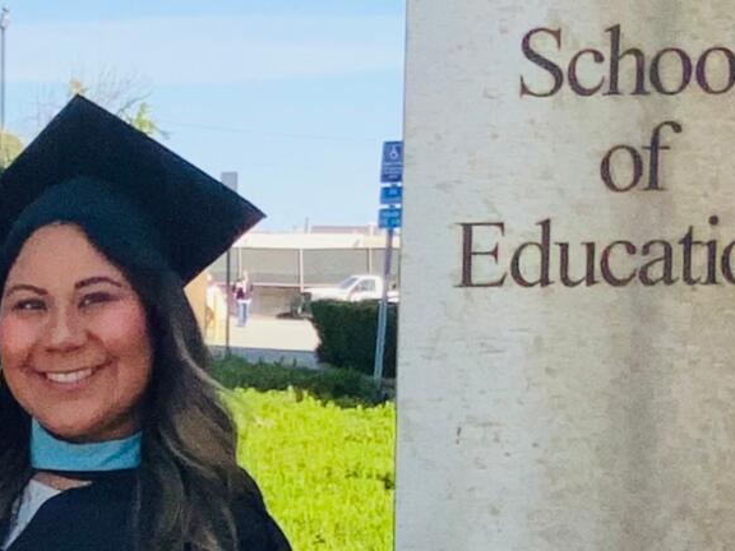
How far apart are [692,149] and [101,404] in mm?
1050

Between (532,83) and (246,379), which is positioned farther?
(246,379)

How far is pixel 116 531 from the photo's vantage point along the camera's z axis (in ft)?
7.64

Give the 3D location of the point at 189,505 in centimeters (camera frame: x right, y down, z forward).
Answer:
(-27, 35, 236)

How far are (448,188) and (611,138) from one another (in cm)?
28

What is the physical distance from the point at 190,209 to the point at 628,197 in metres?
0.72

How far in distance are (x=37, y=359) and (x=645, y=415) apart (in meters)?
1.00

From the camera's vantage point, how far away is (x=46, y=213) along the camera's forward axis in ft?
7.89

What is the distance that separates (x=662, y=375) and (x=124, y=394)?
0.89 m

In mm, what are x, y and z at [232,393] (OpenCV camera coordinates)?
(-233, 204, 2724)

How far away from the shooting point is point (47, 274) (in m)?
2.32

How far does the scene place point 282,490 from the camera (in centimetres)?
743

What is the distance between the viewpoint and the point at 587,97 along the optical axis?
2616 mm

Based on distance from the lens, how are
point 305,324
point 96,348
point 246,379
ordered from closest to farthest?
1. point 96,348
2. point 246,379
3. point 305,324

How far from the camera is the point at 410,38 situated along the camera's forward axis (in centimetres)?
262

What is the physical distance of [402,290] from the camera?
2641 millimetres

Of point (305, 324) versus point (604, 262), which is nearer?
point (604, 262)

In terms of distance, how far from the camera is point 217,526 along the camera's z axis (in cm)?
237

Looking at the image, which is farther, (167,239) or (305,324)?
(305,324)

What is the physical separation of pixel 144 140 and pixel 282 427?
7.19 meters

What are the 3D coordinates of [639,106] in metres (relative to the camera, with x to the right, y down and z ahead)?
(0.45, -0.28, 2.61)

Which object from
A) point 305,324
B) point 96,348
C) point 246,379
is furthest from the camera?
point 305,324

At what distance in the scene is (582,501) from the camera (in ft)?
8.65
